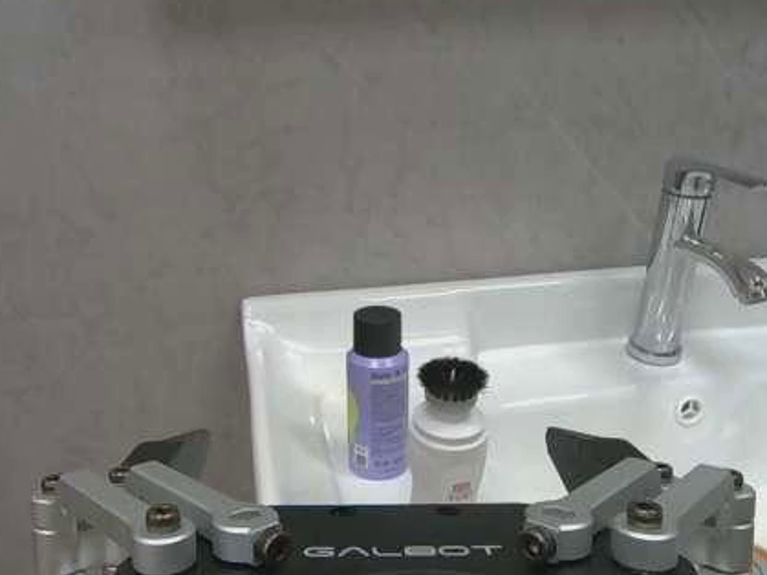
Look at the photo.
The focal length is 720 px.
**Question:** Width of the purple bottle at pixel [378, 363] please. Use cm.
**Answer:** roughly 4.1 cm

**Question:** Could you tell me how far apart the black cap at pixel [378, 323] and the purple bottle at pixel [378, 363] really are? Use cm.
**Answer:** roughly 2.8 cm

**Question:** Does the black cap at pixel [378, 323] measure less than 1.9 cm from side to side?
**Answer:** no

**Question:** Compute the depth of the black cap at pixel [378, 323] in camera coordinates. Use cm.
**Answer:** roughly 49.2 cm

